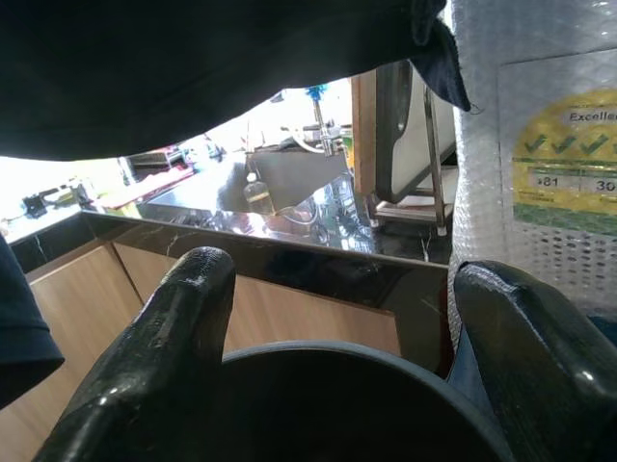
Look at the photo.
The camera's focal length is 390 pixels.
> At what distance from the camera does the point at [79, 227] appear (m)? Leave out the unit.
1.140
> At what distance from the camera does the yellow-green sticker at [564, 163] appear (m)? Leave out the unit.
0.216
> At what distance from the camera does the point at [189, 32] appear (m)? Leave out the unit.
0.141
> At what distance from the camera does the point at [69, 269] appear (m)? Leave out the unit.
1.113
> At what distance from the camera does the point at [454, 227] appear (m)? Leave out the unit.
0.339
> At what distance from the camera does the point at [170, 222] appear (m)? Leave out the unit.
0.859
